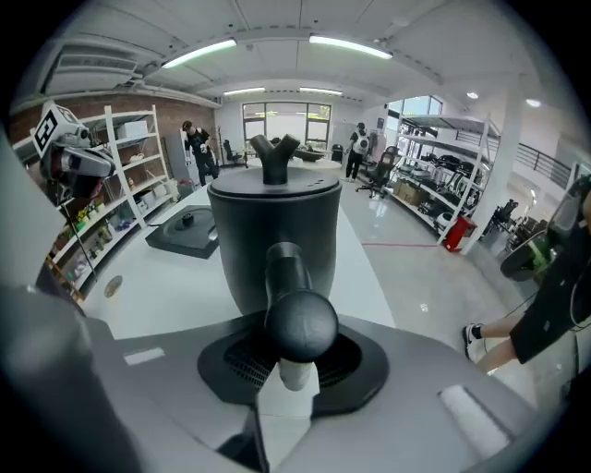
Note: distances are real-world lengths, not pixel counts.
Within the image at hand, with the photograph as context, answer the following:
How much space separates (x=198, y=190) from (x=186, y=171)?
3584 millimetres

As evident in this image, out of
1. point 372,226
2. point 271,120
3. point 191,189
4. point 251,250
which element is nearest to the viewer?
point 251,250

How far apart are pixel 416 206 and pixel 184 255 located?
3.177 m

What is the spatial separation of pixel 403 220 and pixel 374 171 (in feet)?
3.730

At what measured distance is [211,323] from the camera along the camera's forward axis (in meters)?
0.147

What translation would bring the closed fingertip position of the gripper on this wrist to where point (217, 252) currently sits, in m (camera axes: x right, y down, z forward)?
(-0.143, -0.029, 0.139)

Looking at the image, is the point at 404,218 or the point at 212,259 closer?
the point at 212,259

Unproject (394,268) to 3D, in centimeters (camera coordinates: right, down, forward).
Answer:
(99.3, 28.5, 122.3)

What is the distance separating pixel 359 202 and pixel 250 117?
201.69 inches

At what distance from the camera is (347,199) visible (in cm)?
256.7

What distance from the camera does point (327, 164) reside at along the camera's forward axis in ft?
3.995

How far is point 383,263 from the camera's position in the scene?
1272 millimetres

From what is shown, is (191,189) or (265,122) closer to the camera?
(191,189)

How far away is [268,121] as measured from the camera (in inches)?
170.69

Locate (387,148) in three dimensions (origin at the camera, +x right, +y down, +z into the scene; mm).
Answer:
(1648, -1657, 1990)

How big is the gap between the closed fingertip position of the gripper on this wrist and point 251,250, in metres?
0.053

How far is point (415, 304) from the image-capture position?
911mm

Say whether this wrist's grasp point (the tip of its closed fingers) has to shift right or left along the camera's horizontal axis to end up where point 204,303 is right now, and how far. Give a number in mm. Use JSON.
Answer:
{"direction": "left", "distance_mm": 122}

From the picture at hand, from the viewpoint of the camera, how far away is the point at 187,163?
2.742 meters

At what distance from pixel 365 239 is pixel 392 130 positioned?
591.6 centimetres

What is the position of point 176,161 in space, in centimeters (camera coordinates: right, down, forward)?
(-295.7, -196.0, 256.9)

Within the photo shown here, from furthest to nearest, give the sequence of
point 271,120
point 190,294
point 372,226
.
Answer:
point 271,120 → point 372,226 → point 190,294

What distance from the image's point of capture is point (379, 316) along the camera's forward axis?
159 mm

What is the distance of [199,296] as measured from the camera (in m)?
0.175

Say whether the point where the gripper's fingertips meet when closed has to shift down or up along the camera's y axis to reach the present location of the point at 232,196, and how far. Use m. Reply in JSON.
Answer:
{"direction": "up", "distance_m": 0.085}

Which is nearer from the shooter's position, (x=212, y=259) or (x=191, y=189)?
(x=212, y=259)

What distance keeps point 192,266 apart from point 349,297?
266mm
